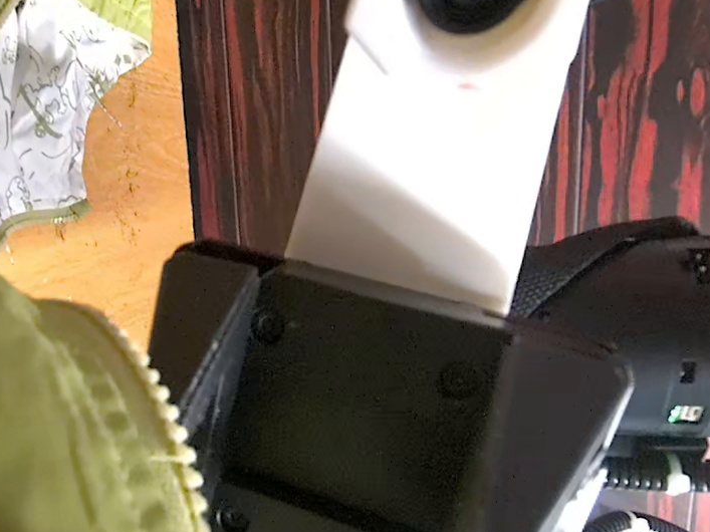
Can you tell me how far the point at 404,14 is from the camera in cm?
12.8

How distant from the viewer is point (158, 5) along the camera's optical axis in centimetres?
65.9

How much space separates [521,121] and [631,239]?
11.6 cm

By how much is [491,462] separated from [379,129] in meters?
0.059

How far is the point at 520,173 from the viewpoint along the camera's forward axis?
0.449 feet

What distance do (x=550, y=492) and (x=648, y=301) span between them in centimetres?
11.5

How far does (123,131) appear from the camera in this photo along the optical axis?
571 mm

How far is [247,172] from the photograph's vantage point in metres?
0.774

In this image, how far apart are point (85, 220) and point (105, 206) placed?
37mm

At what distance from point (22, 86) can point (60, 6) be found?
6.9cm

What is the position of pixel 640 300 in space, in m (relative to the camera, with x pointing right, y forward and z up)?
(0.076, 0.222, -0.012)

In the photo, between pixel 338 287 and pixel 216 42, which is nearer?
pixel 338 287

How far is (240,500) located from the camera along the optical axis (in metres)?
0.138

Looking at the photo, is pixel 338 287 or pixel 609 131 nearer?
pixel 338 287

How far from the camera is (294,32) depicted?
2.473 feet

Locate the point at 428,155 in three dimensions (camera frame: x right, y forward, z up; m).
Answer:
(0.011, 0.136, 0.017)

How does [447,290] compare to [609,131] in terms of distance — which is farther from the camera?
[609,131]

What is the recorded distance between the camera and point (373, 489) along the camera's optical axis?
0.457ft

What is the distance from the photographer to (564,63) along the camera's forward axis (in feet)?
0.430

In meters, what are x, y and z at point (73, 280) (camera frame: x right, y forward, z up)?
(-0.204, 0.471, -0.007)

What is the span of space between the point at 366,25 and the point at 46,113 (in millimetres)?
347
